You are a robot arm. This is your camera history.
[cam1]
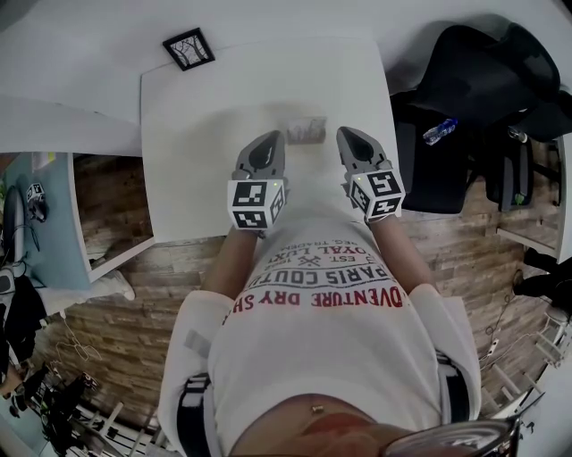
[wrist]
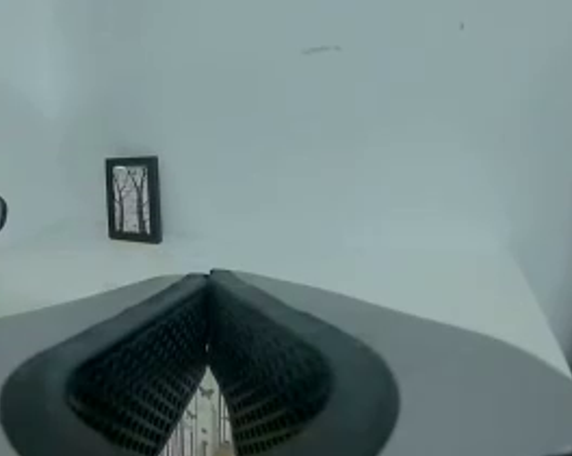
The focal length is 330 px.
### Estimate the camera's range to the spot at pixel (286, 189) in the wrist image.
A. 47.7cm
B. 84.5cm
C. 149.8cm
A.

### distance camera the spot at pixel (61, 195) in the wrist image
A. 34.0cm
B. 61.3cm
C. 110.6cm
B.

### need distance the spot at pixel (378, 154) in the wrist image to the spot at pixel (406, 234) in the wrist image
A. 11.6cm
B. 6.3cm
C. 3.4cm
A.

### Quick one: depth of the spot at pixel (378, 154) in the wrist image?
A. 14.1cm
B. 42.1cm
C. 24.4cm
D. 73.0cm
B.

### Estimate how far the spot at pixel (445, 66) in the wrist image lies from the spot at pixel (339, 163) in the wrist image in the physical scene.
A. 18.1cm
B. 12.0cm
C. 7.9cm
A.

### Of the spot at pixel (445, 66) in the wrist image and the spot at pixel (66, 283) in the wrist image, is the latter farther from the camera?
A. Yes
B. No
A.

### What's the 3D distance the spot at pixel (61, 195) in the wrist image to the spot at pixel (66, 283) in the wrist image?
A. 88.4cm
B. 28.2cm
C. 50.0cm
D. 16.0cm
B.

